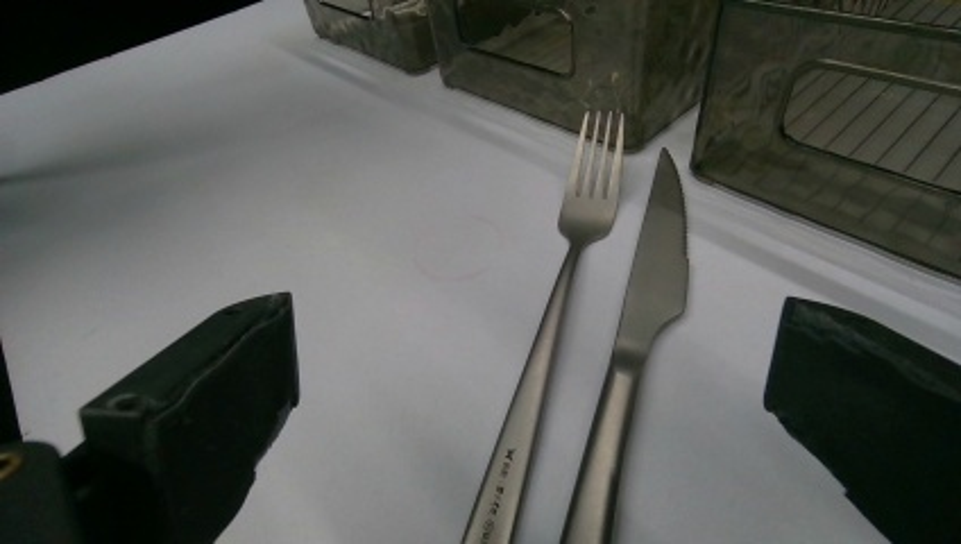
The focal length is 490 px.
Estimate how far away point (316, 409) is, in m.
0.170
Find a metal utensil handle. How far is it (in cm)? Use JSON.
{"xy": [592, 515], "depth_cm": 13.2}
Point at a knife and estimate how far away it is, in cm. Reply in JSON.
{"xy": [656, 300], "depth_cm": 17.6}
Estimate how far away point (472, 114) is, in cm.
29.0
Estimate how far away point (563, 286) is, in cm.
18.7
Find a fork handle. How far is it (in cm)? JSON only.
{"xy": [495, 515], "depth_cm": 13.6}
